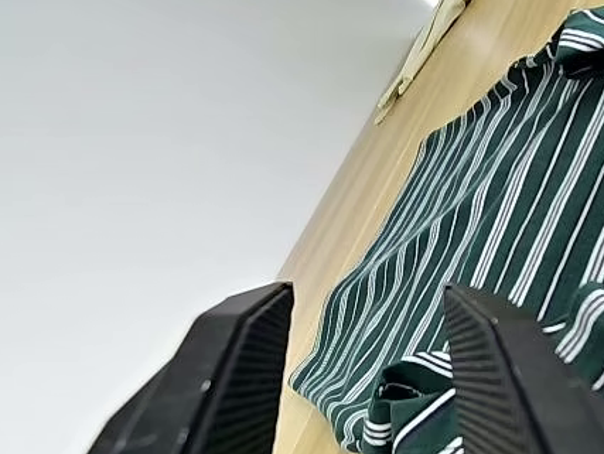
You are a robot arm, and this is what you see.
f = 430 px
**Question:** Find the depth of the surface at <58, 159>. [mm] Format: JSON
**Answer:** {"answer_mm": 727}

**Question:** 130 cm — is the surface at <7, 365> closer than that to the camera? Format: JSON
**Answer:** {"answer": true}

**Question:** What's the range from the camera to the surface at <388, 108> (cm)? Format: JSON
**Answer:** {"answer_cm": 84.6}

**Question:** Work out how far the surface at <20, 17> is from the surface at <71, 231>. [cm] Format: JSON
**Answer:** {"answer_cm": 36.1}

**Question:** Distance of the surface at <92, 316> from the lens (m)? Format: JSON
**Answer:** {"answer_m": 0.686}

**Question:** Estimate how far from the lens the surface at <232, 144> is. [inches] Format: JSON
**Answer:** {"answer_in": 32.6}

